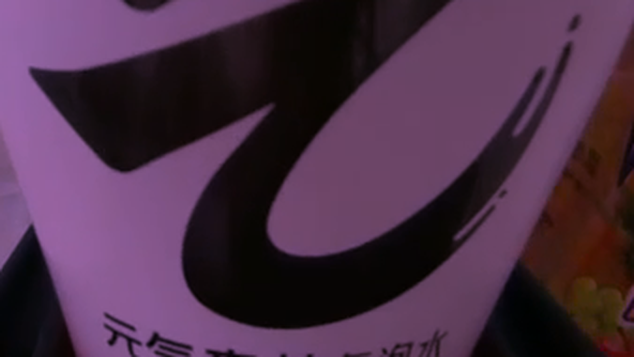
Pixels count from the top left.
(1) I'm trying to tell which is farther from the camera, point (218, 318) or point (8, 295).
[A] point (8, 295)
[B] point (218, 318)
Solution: A
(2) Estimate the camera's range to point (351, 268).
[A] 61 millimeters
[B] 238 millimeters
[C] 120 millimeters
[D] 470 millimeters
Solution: A
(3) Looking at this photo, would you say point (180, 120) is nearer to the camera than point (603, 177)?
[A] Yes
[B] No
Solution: A
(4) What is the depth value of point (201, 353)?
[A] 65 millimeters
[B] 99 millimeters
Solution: A
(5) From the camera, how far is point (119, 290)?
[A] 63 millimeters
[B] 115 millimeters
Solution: A
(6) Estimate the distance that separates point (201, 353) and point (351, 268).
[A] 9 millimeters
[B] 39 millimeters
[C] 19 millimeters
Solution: C
